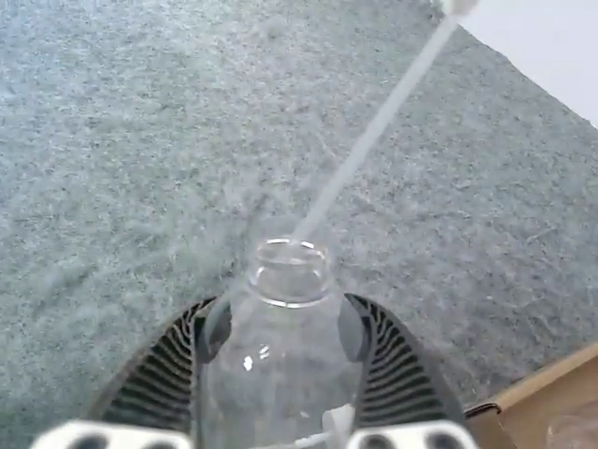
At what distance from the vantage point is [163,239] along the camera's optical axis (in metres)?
0.242

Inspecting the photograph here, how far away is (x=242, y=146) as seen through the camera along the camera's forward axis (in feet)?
0.966

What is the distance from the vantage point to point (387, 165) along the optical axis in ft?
1.017

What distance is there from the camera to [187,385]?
0.092 meters

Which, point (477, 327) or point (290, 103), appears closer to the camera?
point (477, 327)

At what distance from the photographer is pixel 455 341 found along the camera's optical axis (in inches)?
9.44

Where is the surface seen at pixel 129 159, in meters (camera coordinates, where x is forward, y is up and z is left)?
(0.271, 0.042, 0.114)

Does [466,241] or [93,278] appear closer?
[93,278]

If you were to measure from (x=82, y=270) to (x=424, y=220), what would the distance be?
210 millimetres

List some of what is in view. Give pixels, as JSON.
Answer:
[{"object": "open bottle", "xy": [279, 374]}]

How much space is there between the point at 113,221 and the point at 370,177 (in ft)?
0.555

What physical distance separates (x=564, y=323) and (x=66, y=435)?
0.900 feet

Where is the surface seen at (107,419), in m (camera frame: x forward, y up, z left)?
(0.079, -0.036, 0.037)

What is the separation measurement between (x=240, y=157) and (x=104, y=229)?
9.8 cm

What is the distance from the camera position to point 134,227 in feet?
0.798

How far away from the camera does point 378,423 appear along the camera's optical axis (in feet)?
0.271

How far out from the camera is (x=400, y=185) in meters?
0.301

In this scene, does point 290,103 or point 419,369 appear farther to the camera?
point 290,103
